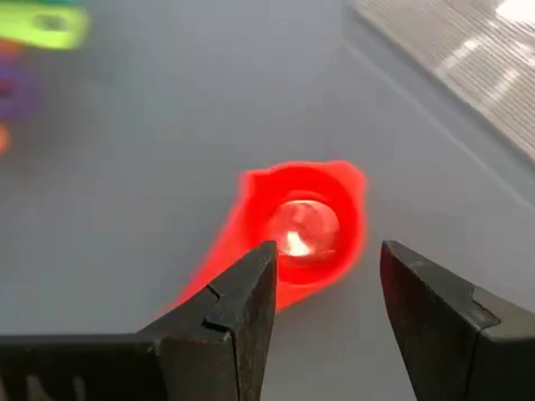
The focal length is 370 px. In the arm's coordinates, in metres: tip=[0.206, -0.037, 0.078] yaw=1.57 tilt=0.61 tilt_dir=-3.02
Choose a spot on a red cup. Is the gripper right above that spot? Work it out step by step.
Red cup: pixel (300, 227)
Spot straight below the gripper: (337, 275)
Offset right in the picture ≈ -0.018 m
Offset up in the picture ≈ 0.023 m
Picture right, in the arm's axes = (cos(yaw), sin(yaw)) = (cos(1.57), sin(1.57)) = (0.001, 1.000)
Picture up, in the arm's axes = (-sin(yaw), cos(yaw)) = (-1.000, 0.001)
Move = offset right * picture right + offset up * picture up = -0.018 * (0.001, 1.000) + 0.023 * (-1.000, 0.001) = (-0.023, -0.018) m
New position = tip + move = (0.206, -0.037) + (-0.023, -0.018) = (0.183, -0.055) m
Distance to move = sqrt((-0.023)^2 + (-0.018)^2) = 0.029 m
Lined up (within 0.02 m)? 0.029 >= 0.02, so no
